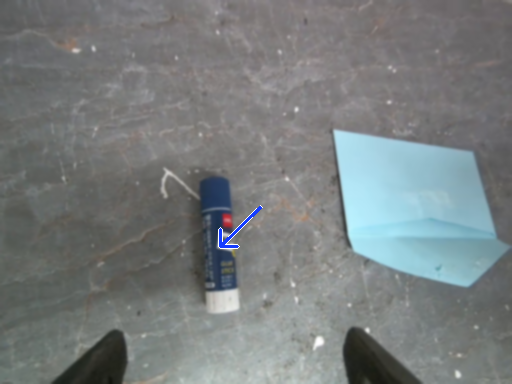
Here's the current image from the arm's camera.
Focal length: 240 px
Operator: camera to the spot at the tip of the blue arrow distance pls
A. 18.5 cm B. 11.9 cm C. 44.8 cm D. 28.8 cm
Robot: A
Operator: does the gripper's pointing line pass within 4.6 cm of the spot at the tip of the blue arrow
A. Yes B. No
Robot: A
